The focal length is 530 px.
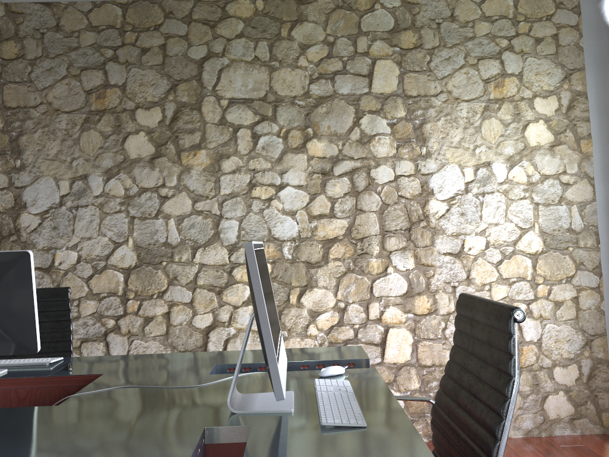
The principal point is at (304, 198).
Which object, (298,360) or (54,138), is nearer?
(298,360)

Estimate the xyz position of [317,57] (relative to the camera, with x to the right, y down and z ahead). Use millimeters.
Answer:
(81, -898, 3340)

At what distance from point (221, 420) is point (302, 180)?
1.98 meters

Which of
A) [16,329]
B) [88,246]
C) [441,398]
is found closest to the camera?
[441,398]

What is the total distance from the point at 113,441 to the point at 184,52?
2.55 meters

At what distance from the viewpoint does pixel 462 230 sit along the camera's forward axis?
3.26 metres

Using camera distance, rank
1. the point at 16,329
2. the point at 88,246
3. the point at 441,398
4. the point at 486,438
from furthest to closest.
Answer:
the point at 88,246
the point at 16,329
the point at 441,398
the point at 486,438

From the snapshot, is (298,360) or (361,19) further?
(361,19)

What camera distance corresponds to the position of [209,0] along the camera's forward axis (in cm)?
336

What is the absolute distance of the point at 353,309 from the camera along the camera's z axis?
3205 mm

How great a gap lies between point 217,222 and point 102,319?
902 mm

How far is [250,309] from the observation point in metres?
3.19

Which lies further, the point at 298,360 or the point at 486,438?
the point at 298,360

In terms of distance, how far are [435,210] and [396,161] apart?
384 millimetres

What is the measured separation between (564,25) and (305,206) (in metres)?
2.03

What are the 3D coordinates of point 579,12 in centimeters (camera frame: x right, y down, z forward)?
(178, -121, 340)

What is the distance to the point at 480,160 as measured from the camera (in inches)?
130

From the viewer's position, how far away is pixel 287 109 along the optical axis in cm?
330

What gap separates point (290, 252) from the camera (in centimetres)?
324

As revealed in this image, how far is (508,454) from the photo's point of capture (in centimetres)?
292

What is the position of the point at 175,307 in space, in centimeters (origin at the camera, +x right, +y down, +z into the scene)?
(-78, 66, 318)

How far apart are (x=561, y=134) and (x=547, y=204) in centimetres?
46

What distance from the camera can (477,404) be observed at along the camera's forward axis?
4.78ft
